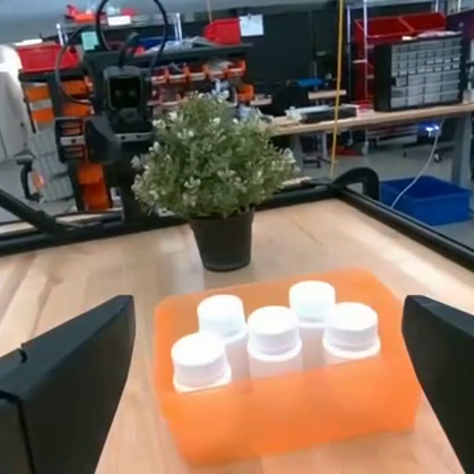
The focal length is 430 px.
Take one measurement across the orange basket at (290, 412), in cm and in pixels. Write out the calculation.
True size ≈ 13.2 cm
Edges: (269, 282), (298, 450)
Size in pixels = √((298 − 269)² + (450 − 282)²) = 170 px
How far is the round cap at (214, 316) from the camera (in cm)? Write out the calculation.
True size ≈ 3.5 cm
Edges: (198, 316), (244, 316)
Size in pixels = 244 − 198 = 46 px
Distance = focal length × true size / size in pixels = 430 × 3.5 / 46 = 32.7 cm
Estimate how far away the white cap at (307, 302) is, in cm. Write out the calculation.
True size ≈ 3.3 cm
Edges: (290, 302), (335, 302)
Size in pixels = 335 − 290 = 45 px
Distance = focal length × true size / size in pixels = 430 × 3.3 / 45 = 31.5 cm
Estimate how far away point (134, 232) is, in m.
0.743
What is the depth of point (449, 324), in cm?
8.6
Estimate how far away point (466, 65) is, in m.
2.694
